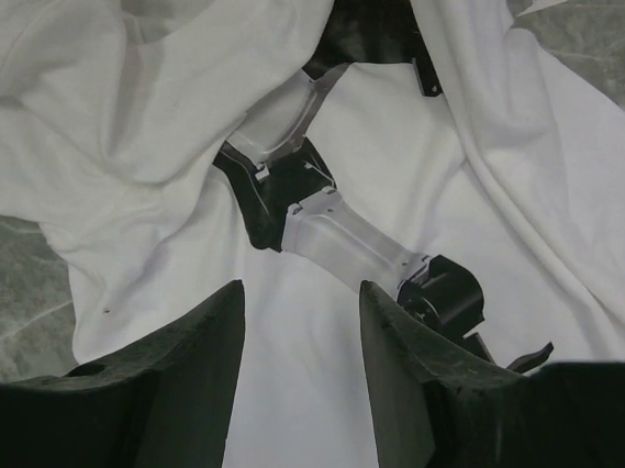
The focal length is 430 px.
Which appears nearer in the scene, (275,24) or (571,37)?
(275,24)

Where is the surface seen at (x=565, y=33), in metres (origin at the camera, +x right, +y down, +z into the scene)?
(0.151, -0.120, 0.255)

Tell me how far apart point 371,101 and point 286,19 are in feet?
0.213

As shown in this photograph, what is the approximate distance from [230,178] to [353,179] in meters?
0.072

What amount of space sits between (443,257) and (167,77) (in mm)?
187

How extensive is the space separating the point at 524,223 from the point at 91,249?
0.253 m

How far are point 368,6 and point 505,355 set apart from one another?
227 millimetres

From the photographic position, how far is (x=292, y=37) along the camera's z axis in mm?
228

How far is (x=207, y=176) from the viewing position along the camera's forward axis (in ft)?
0.812

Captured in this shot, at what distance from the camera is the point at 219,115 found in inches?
9.20

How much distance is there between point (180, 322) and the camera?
105 mm

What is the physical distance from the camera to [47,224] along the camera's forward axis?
240 millimetres

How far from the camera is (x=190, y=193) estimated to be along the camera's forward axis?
0.240 meters

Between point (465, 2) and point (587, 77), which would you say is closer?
point (465, 2)

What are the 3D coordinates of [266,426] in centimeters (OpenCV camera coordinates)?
(-2.8, 11.9, 26.5)

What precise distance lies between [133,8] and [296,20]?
9.0 centimetres

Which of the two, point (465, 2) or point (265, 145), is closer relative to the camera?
point (465, 2)

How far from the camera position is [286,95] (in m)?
0.245

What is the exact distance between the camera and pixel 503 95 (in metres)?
0.248

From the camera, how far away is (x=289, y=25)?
227 mm

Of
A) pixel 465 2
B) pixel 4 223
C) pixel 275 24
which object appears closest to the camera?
pixel 465 2

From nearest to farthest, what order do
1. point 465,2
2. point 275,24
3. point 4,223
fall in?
point 465,2
point 275,24
point 4,223

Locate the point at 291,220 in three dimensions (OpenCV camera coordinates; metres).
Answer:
(-0.012, -0.008, 0.250)
